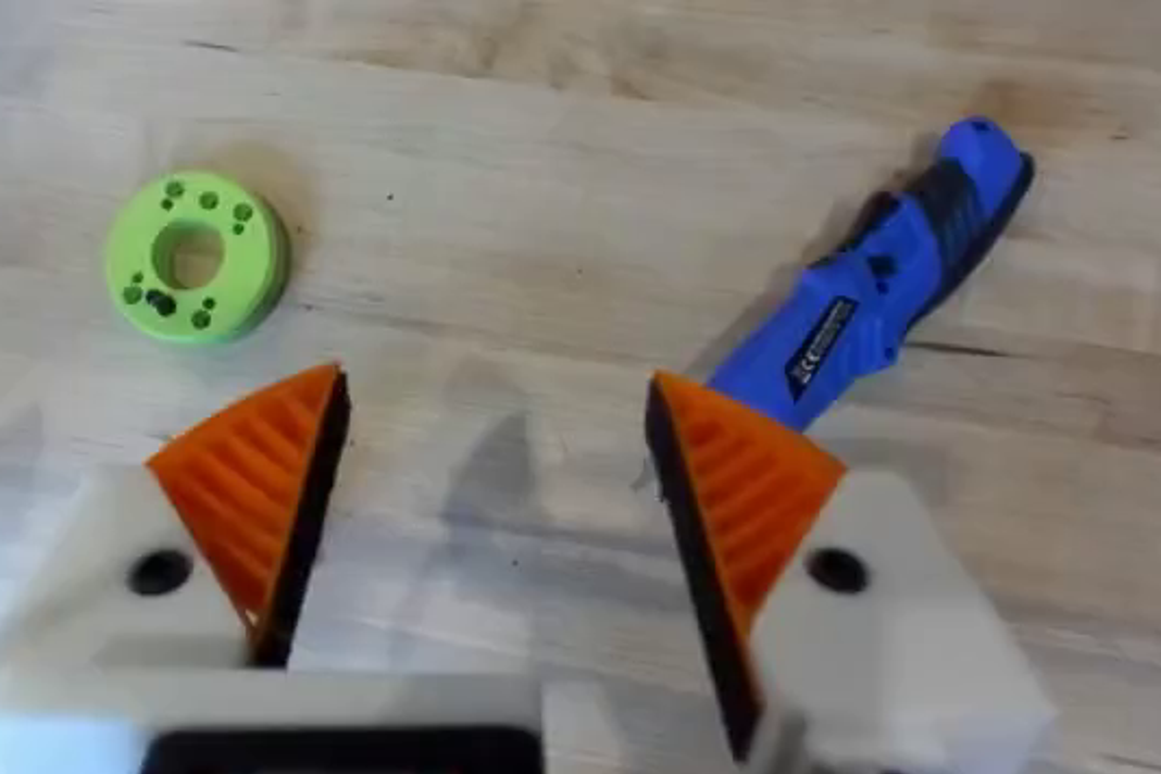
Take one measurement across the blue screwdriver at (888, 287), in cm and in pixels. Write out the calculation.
Actual size ≈ 4.6 cm
Edge pixels: (841, 244), (920, 316)
Size in the image = √((920 - 841)² + (316 - 244)²) = 107 px
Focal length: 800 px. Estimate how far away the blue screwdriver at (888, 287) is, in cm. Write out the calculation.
Distance = focal length · actual size / size in the image = 800 · 4.6 / 107 = 34.4 cm
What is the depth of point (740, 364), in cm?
35.1
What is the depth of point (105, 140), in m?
0.429
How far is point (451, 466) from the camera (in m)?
0.392
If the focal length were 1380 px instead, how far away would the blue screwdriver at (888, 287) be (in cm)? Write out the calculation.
Distance = focal length · actual size / size in the image = 1380 · 4.6 / 107 = 59.3 cm
